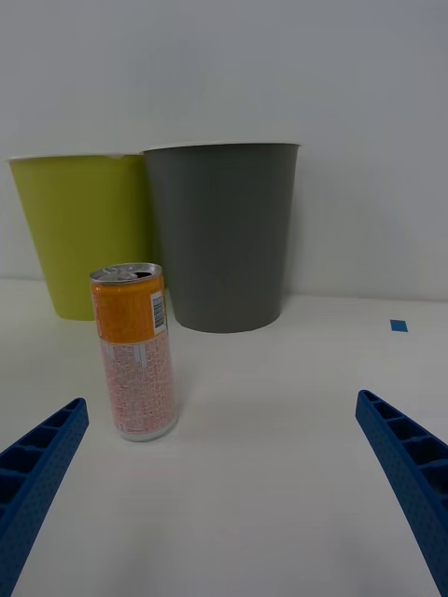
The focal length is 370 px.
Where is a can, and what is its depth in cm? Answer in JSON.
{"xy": [130, 312], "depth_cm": 24.7}
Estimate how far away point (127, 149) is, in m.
0.614
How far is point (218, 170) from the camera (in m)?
0.392
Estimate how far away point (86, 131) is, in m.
0.619
